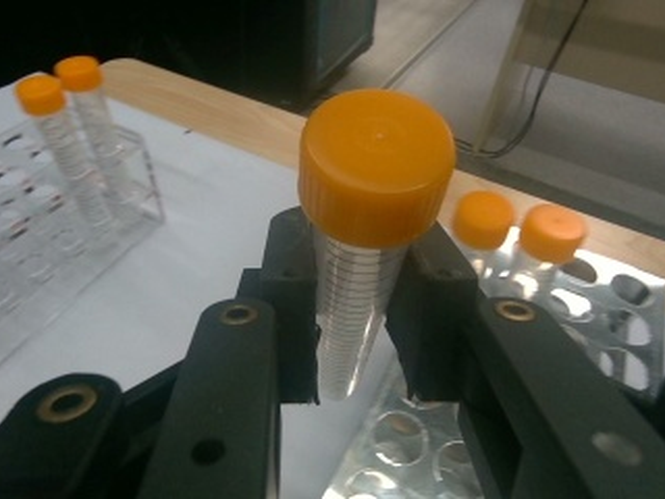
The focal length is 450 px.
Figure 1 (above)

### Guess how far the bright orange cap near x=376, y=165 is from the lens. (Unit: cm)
5.0 centimetres.

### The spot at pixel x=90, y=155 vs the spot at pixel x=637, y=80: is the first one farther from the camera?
No.

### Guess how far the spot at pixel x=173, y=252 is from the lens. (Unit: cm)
30.7 centimetres.

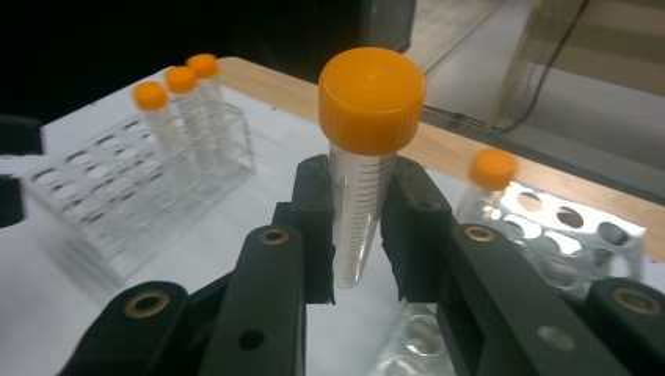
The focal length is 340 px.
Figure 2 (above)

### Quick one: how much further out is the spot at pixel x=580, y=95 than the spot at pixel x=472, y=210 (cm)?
154.8 centimetres.

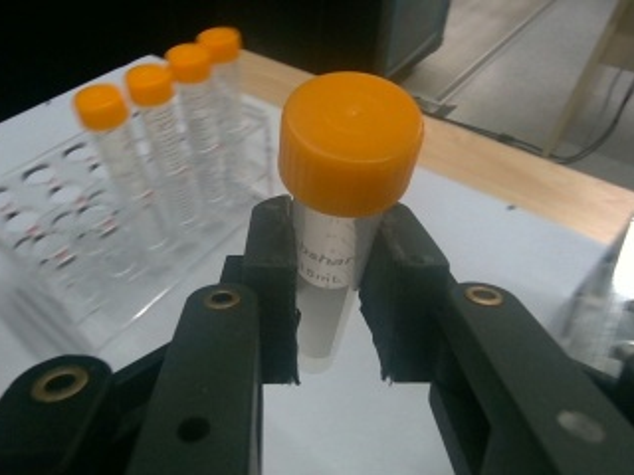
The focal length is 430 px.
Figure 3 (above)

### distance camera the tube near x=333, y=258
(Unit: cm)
7.5 centimetres.

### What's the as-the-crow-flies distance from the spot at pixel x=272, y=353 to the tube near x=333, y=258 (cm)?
2.1 centimetres.

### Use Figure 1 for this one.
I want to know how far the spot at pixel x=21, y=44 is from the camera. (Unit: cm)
99.1 centimetres.

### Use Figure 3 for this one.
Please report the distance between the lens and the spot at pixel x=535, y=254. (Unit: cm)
28.2 centimetres.

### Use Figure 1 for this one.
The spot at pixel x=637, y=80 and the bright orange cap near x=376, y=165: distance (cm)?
145.5 centimetres.

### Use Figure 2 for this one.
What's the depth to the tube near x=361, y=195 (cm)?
7.7 centimetres.

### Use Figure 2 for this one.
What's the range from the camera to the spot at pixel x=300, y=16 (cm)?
131.1 centimetres.

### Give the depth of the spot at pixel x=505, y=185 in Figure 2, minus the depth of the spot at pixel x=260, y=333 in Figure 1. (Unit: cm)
9.4 centimetres.

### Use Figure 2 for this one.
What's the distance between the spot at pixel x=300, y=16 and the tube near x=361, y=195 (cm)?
140.7 centimetres.

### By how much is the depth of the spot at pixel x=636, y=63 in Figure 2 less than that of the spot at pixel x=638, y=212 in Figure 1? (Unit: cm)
34.9 centimetres.

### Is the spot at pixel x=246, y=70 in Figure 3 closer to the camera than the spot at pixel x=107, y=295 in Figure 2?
No.

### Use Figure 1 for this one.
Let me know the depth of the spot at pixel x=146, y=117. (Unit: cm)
41.5 centimetres.

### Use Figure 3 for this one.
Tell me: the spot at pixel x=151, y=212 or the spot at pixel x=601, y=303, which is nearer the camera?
The spot at pixel x=601, y=303.

